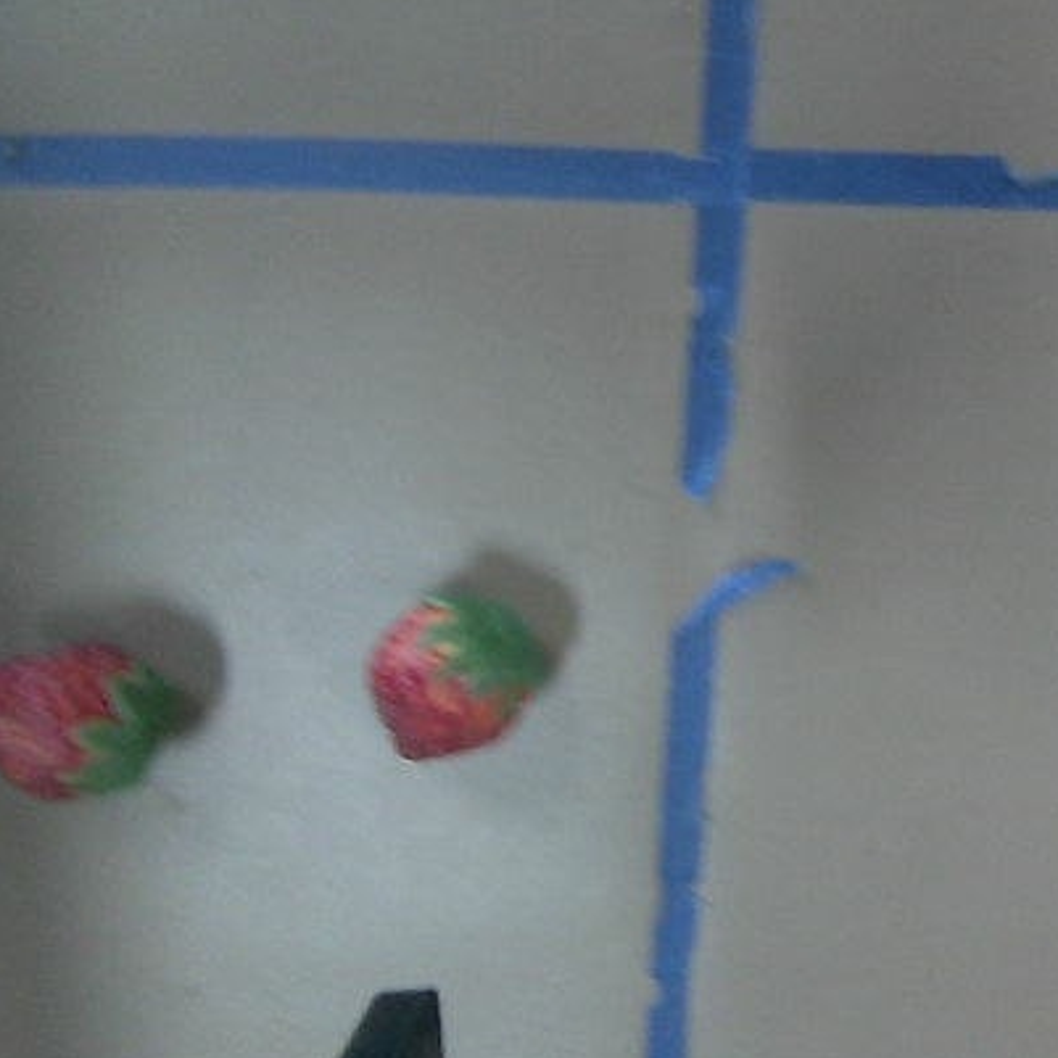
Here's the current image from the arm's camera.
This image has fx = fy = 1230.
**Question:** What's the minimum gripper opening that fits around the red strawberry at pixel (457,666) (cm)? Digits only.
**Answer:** 3.2

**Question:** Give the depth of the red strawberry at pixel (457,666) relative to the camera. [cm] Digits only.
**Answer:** 22.8

